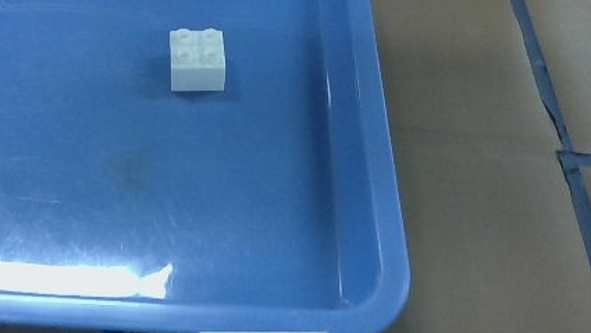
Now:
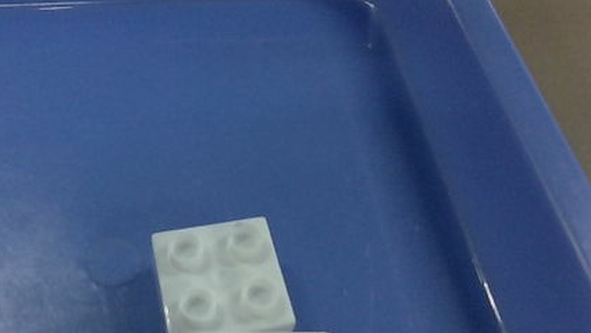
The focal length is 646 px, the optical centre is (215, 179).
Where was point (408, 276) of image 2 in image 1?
[289, 74]
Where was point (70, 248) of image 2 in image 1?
[133, 42]
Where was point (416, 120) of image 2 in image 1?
[317, 14]
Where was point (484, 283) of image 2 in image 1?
[324, 81]
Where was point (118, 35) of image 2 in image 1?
out of view
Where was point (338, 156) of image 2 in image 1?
[271, 24]
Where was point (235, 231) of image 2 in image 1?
[206, 34]
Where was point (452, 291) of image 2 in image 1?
[308, 83]
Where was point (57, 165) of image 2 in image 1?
[132, 9]
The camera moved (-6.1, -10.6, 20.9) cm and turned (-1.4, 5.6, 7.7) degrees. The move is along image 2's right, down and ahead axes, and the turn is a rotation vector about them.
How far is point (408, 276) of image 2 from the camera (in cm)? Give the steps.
Same point in image 1: (289, 74)
Lens distortion: small
Without the rotation = (289, 74) rotated by (1.4, -5.6, -7.7) degrees = (210, 54)
Shift in y = 54 - 276 = -222 px
Pixels from centre = 54 - 179 = -125 px
Depth = (focal length * move down - pixels from centre * move ahead) / shift = (646 * (-10.6) - (-125) * 20.9) / (-222) = (-6847.6 - (-2612.5)) / (-222) = -4235.1 / (-222) = 19.1 cm
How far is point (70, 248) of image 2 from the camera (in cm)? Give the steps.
Same point in image 1: (133, 42)
Lens distortion: small
Without the rotation = (133, 42) rotated by (1.4, -5.6, -7.7) degrees = (48, 40)
Shift in y = 40 - 248 = -208 px
Pixels from centre = 40 - 179 = -139 px
Depth = (focal length * move down - pixels from centre * move ahead) / shift = (646 * (-10.6) - (-139) * 20.9) / (-208) = (-6847.6 - (-2905.1)) / (-208) = -3942.5 / (-208) = 19.0 cm
